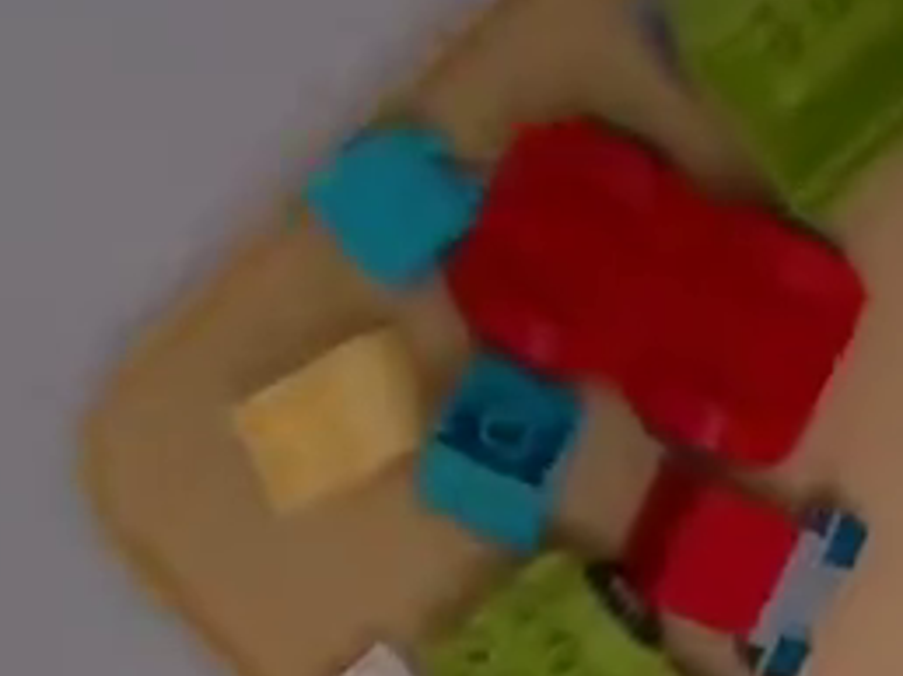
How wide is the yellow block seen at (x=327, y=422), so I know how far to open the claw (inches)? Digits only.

1.9

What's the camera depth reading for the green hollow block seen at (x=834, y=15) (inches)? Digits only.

12.6

